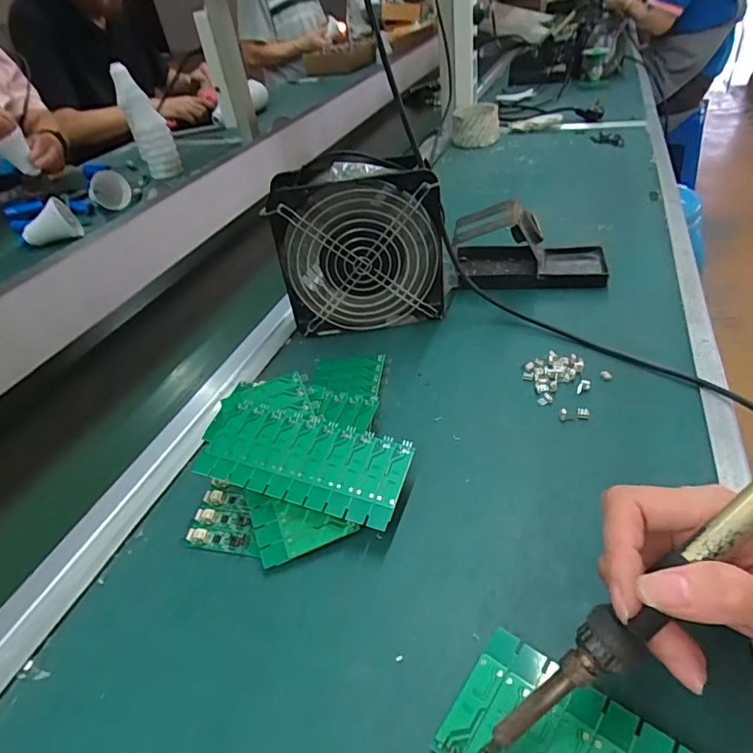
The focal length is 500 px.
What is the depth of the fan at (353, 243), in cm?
47.7
